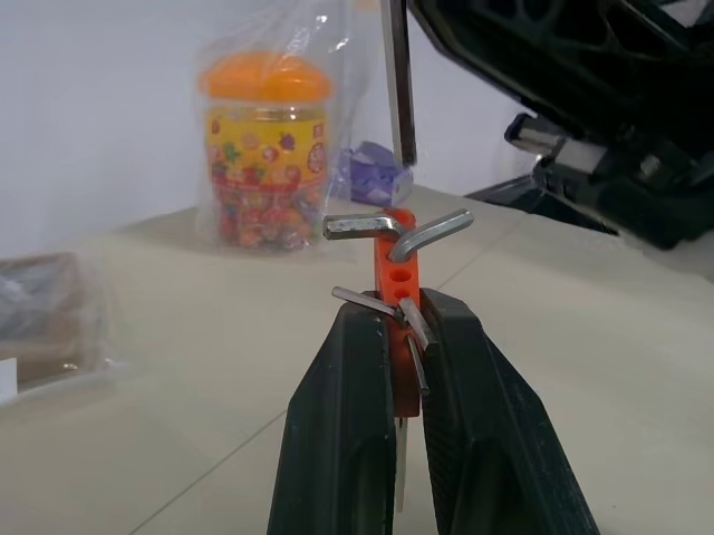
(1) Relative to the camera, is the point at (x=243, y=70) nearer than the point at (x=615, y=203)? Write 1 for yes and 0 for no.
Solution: 0
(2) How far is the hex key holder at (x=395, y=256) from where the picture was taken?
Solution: 9 cm
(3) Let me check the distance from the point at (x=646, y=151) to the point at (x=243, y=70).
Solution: 41 cm
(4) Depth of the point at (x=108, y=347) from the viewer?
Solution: 32 cm
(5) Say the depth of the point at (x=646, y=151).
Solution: 9 cm
